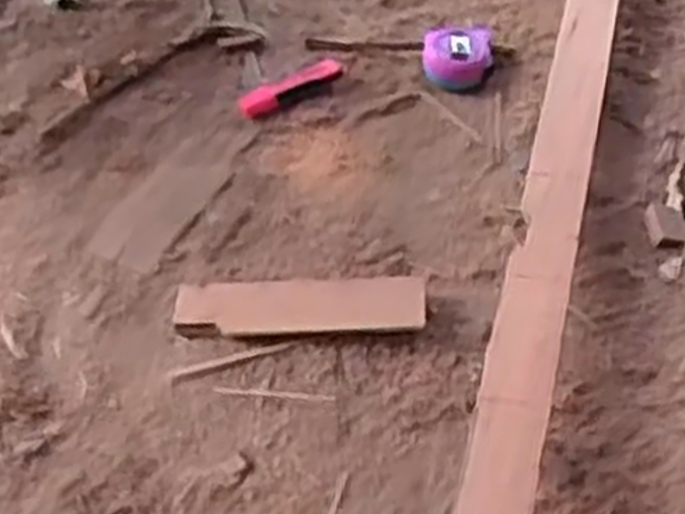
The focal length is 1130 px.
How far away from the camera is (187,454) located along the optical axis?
0.863 meters

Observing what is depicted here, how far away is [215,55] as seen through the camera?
1.163 meters

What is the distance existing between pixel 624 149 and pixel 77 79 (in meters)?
0.539

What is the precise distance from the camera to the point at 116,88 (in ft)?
3.724

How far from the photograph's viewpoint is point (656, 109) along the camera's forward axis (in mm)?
1062

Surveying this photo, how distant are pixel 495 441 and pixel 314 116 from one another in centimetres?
41.6

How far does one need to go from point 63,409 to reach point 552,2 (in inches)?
25.80

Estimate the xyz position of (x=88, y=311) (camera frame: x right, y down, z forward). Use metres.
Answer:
(-0.206, 0.046, 0.966)

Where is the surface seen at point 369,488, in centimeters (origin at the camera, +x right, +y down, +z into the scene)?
(2.1, 16.9, 82.1)

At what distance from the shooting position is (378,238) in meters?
0.980

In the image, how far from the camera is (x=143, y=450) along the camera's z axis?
0.870 meters

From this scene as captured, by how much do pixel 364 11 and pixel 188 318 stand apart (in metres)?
0.431

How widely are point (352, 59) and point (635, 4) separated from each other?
0.310 meters

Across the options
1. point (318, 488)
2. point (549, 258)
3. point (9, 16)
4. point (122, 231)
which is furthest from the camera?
point (9, 16)

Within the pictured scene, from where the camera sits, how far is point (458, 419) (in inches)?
33.39

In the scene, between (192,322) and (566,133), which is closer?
(192,322)

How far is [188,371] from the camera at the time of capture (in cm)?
91.2

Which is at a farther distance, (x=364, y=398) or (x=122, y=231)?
(x=122, y=231)

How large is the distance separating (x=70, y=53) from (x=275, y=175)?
287mm

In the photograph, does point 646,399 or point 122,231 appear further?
point 122,231

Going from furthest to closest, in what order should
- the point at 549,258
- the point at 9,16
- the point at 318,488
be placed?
the point at 9,16 → the point at 549,258 → the point at 318,488

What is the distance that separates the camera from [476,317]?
913 mm

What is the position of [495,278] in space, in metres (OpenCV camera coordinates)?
(0.129, 0.018, 0.937)
